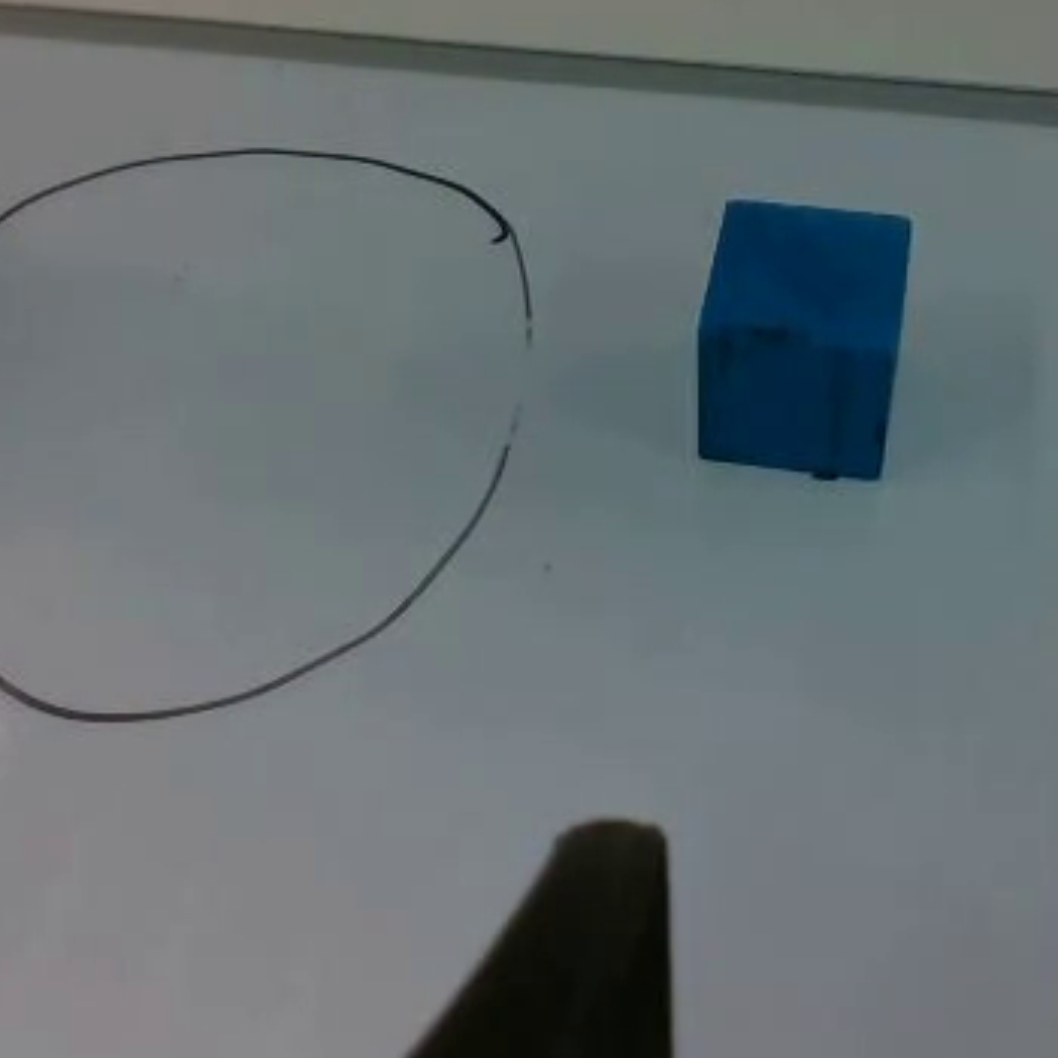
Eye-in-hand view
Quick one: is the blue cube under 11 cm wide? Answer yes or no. yes
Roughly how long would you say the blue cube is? 6.9 cm
